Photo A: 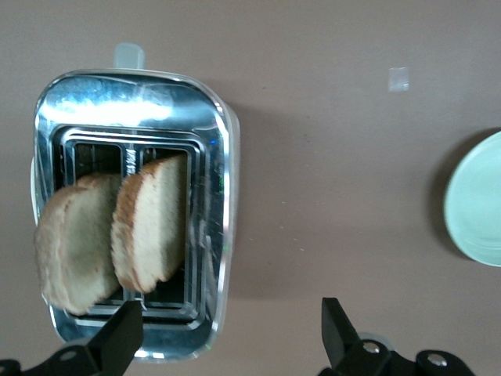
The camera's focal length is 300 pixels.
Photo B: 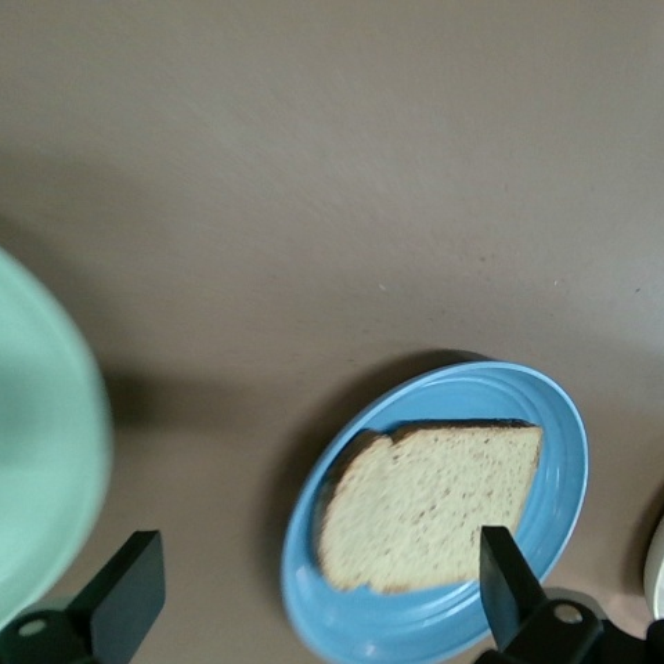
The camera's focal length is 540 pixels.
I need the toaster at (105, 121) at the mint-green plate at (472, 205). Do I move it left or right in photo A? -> right
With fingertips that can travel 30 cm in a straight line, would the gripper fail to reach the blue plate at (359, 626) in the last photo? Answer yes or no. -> no
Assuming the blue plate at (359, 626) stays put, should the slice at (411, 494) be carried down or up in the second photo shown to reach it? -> down
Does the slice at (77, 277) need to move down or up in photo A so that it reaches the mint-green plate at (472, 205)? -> up
